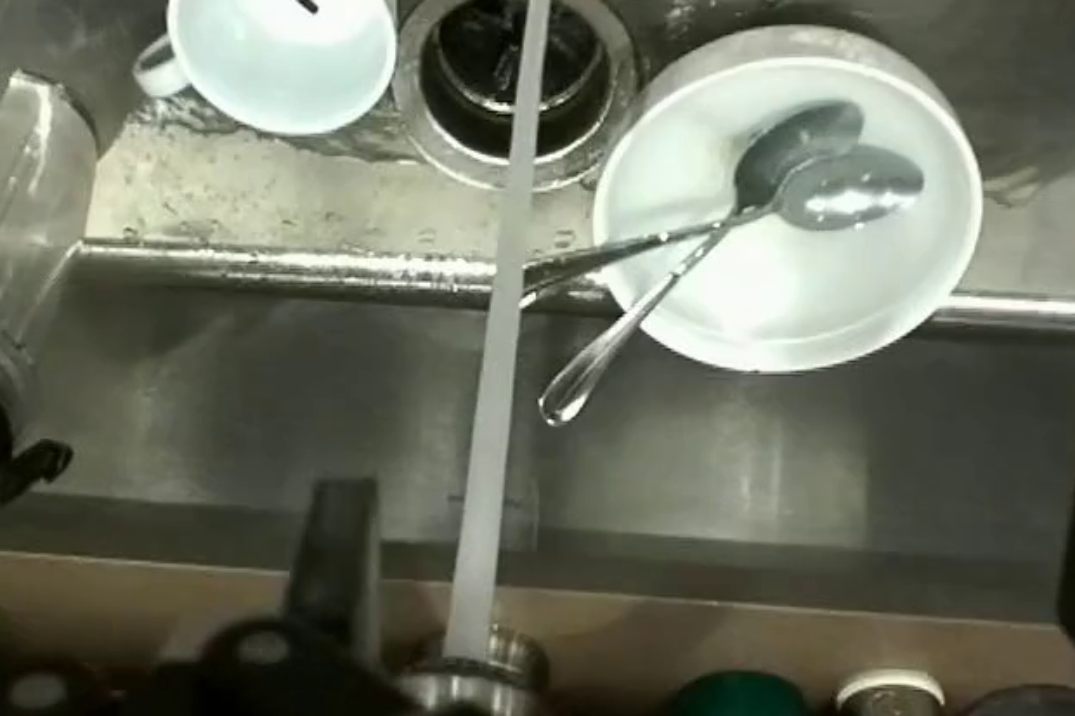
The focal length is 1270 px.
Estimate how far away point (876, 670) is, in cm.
57.2
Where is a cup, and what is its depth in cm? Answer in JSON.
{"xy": [286, 66], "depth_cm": 52.3}
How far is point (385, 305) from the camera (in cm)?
67.4
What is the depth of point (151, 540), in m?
0.566
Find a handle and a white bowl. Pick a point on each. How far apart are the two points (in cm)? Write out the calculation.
Handle: at (573, 384), depth ≈ 61.2 cm
White bowl: at (796, 300), depth ≈ 61.1 cm
Gap across the image ≈ 11.4 cm
Depth gap = 61.2 - 61.1 = 0.1 cm
Straight-line distance = √(gap across the image² + depth gap²) = √(11.4² + 0.1²) = 11.4 cm
